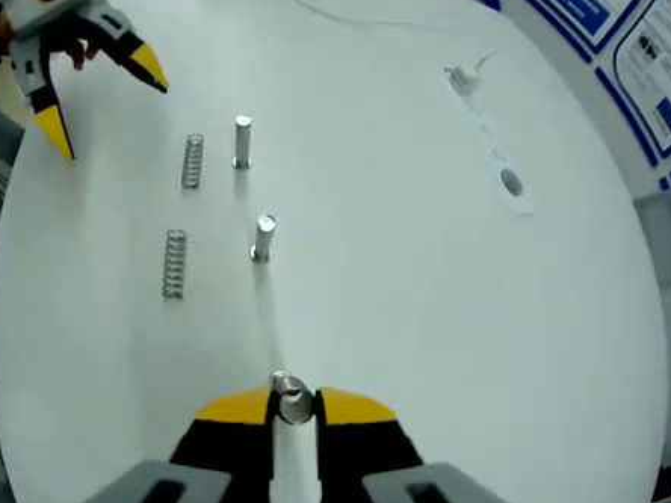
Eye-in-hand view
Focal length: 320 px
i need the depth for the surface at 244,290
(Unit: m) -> 0.235
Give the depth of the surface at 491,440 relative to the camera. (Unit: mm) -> 247
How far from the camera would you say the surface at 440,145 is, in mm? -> 355
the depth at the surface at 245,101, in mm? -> 300
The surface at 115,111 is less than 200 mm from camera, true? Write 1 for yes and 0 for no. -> 0
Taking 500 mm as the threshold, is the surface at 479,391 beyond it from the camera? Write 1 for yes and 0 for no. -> 0
